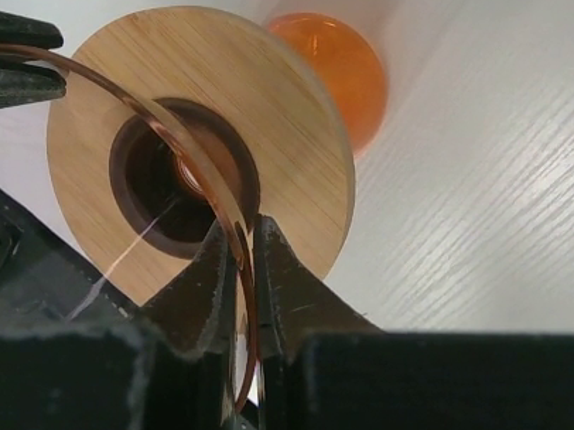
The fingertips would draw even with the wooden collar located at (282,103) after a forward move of 45 mm.
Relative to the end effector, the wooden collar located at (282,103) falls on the right.
